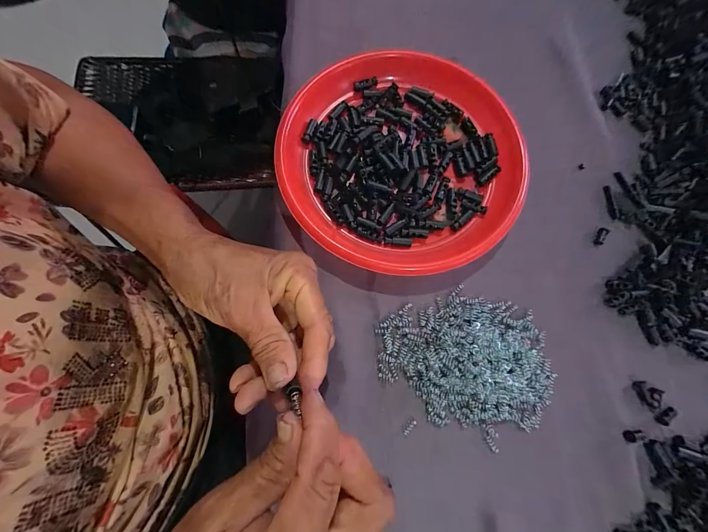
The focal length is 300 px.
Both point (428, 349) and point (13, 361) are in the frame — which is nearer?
point (13, 361)

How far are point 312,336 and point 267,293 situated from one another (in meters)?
0.037

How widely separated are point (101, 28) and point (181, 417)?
2.083 m

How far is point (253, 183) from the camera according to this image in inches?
18.87

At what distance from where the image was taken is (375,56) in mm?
306

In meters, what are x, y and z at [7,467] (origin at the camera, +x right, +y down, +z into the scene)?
(-0.175, 0.102, 0.152)

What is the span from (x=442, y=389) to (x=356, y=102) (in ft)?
0.936

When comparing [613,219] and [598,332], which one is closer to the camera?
[598,332]

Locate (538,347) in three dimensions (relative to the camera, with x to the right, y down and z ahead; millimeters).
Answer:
(158, 70, 257)

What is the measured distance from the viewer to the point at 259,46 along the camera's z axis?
0.616m

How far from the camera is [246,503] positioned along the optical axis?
132 mm

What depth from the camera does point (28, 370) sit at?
16.1 centimetres

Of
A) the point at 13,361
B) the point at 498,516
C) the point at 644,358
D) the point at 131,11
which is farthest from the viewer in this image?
the point at 131,11

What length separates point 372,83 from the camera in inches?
12.30

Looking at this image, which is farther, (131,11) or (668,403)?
(131,11)

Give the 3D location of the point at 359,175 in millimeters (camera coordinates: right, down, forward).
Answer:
(5, -85, 282)

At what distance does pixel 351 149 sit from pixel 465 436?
0.882 ft

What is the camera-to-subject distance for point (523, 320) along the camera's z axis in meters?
0.263

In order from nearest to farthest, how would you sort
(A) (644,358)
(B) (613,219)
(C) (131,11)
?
(A) (644,358)
(B) (613,219)
(C) (131,11)

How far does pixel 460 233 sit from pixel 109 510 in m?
0.341

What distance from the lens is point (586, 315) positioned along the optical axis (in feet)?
0.879

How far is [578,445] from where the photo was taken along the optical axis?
240 millimetres

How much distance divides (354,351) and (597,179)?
0.296 meters
